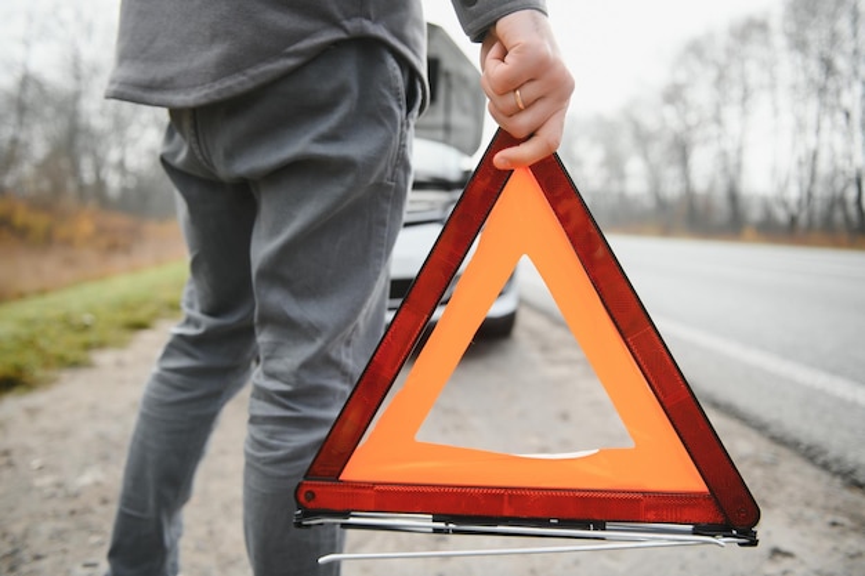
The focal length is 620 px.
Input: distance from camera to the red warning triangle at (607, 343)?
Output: Around 58.7 centimeters
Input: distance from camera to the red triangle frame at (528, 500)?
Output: Around 57.2 centimeters
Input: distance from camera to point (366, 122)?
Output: Around 60.2 centimeters
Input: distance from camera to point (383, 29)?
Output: Around 59.6 centimeters
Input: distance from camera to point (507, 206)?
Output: Around 59.1 centimeters
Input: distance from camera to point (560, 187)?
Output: Around 57.7 centimeters
